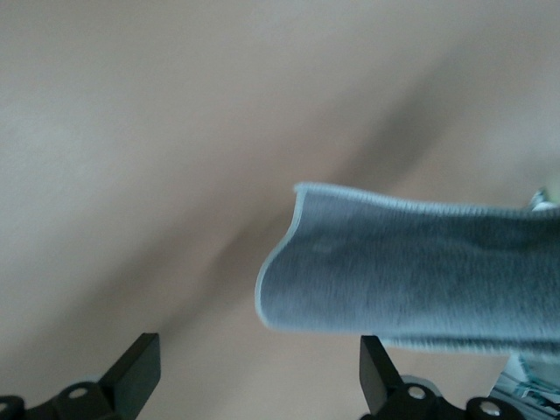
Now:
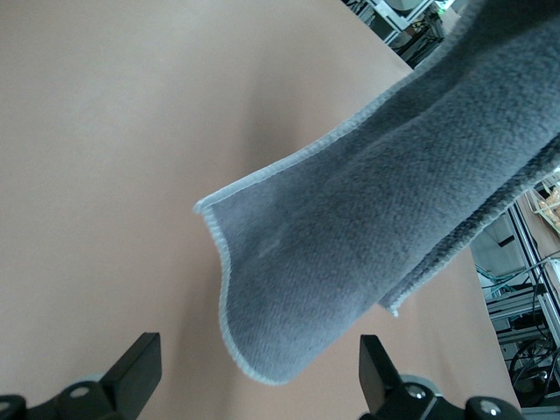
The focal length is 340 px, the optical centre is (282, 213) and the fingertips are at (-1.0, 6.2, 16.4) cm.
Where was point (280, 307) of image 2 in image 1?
[301, 290]
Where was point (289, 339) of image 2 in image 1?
[293, 311]
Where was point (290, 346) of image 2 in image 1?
[291, 314]
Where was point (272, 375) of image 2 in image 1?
[269, 320]
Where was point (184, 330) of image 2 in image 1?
[241, 234]
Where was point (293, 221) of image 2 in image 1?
[349, 245]
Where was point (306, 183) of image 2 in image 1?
[379, 224]
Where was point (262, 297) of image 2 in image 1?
[295, 274]
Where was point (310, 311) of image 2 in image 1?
[316, 307]
